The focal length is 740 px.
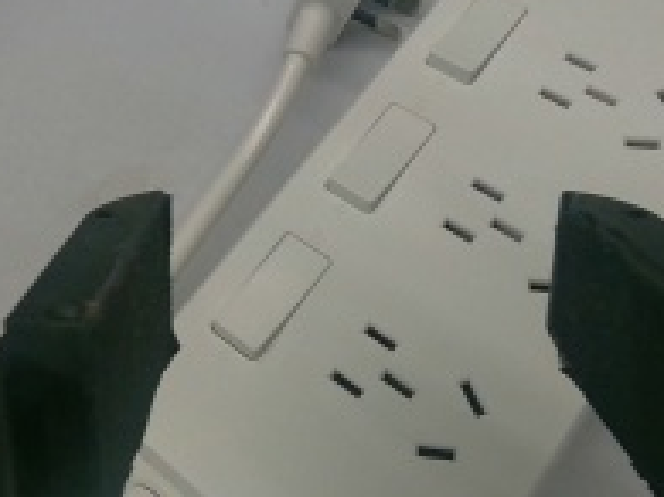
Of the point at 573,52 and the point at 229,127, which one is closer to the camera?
the point at 573,52

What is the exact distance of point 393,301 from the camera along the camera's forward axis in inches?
6.69

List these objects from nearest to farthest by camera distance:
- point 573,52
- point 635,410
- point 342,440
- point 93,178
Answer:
point 635,410 → point 342,440 → point 573,52 → point 93,178

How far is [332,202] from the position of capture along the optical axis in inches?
7.13

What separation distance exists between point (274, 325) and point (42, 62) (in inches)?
5.29

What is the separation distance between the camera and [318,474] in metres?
0.16

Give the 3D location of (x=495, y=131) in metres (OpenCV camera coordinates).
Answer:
(0.040, -0.029, 0.184)

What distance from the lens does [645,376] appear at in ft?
0.27

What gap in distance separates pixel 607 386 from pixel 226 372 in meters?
0.10

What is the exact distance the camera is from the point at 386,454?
0.517 feet

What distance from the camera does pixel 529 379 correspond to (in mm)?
161

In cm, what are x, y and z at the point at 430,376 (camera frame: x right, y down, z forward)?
(2.1, 2.7, 16.3)

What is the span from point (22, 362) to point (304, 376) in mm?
101

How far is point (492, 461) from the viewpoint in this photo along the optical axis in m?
0.15

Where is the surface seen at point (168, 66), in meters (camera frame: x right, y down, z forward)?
(-0.053, -0.059, 0.233)

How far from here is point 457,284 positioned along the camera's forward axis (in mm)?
170

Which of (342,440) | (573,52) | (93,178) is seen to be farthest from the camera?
(93,178)

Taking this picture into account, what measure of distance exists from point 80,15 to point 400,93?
0.12 meters

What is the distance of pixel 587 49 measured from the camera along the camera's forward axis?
0.19 meters

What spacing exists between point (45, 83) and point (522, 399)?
0.579 feet

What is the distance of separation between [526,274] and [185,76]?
12.5 centimetres

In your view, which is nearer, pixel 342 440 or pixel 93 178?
pixel 342 440

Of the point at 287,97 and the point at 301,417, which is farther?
the point at 287,97
